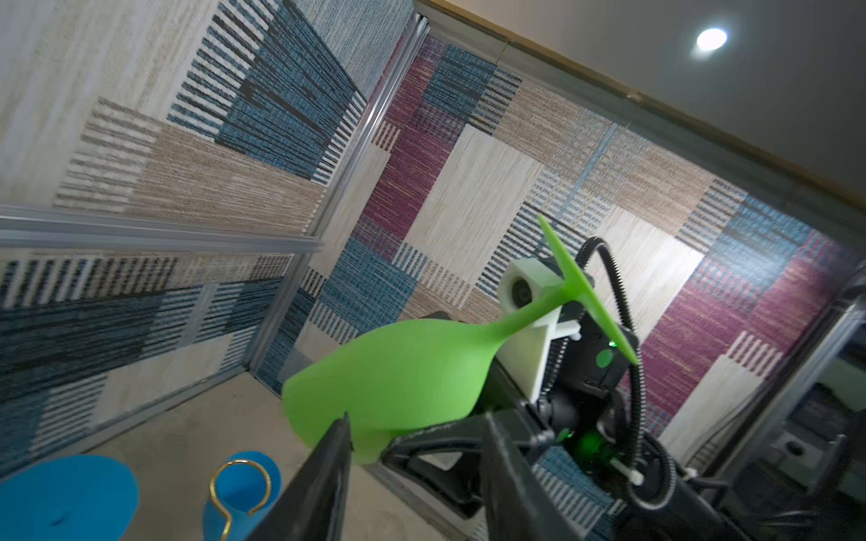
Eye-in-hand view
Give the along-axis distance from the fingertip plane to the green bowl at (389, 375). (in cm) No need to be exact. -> Approx. 6 cm.
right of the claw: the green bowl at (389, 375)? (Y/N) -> N.
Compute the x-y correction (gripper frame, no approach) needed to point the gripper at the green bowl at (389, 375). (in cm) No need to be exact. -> Left 1 cm, down 3 cm.
